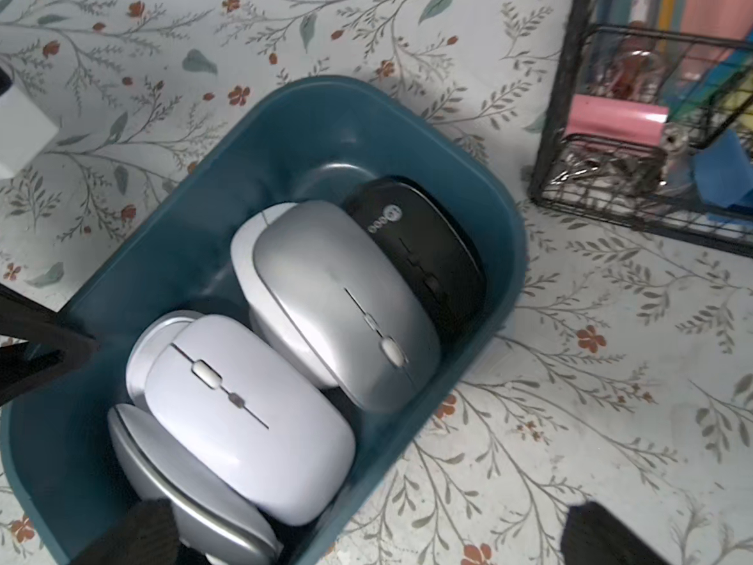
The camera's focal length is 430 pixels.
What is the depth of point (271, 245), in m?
0.209
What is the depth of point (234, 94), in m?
0.310
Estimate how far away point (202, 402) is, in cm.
20.2
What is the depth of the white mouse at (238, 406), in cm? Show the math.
Real span ≈ 10.5 cm
Edges: (167, 346), (336, 490)
Apparent span = sqrt((336 - 167)^2 + (490 - 346)^2) = 222 px
Depth = focal length * real span / apparent span = 430 * 10.5 / 222 = 20.3 cm
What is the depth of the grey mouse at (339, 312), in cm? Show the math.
Real span ≈ 5.4 cm
Edges: (305, 339), (396, 270)
Apparent span = sqrt((396 - 305)^2 + (339 - 270)^2) = 114 px
Depth = focal length * real span / apparent span = 430 * 5.4 / 114 = 20.4 cm
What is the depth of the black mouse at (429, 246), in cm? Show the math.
Real span ≈ 3.9 cm
Edges: (397, 270), (458, 225)
Apparent span = sqrt((458 - 397)^2 + (270 - 225)^2) = 76 px
Depth = focal length * real span / apparent span = 430 * 3.9 / 76 = 22.1 cm
